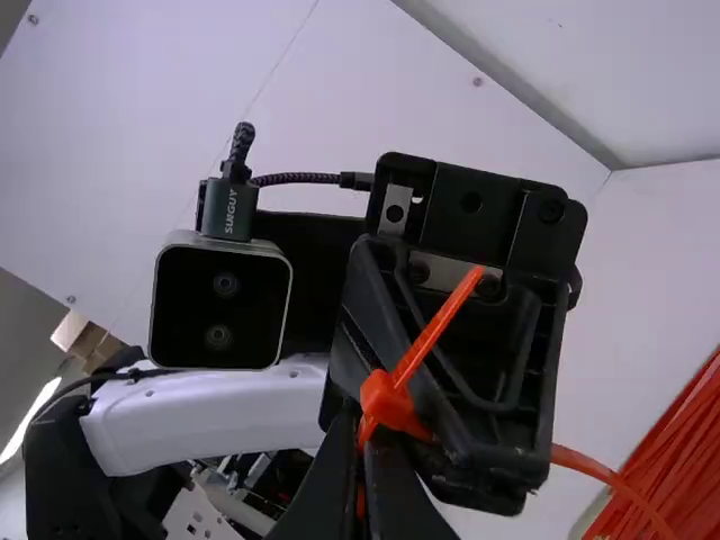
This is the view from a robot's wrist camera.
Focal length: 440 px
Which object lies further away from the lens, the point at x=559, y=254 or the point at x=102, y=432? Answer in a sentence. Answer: From the camera's viewpoint, the farther of the point at x=559, y=254 and the point at x=102, y=432 is the point at x=102, y=432.
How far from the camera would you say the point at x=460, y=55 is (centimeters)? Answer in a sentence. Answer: From the viewpoint of this photo, the point at x=460, y=55 is 76.1 cm away.
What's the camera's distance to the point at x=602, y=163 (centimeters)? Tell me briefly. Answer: The scene depth at the point at x=602, y=163 is 80.4 cm.
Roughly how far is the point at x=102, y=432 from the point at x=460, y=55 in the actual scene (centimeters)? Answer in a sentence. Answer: Measured point to point, the point at x=102, y=432 and the point at x=460, y=55 are 76.3 cm apart.
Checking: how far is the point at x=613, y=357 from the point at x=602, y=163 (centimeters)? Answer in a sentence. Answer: A straight line from the point at x=613, y=357 to the point at x=602, y=163 would be 42.7 cm long.
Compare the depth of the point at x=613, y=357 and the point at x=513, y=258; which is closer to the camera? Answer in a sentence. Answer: Of the point at x=613, y=357 and the point at x=513, y=258, the shallower in depth is the point at x=513, y=258.
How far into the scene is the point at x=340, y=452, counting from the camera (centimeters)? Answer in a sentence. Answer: Along the camera's viewing axis, the point at x=340, y=452 is 7.3 cm out.
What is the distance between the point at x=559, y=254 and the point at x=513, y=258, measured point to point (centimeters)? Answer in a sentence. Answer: A straight line from the point at x=559, y=254 to the point at x=513, y=258 would be 1.4 cm long.
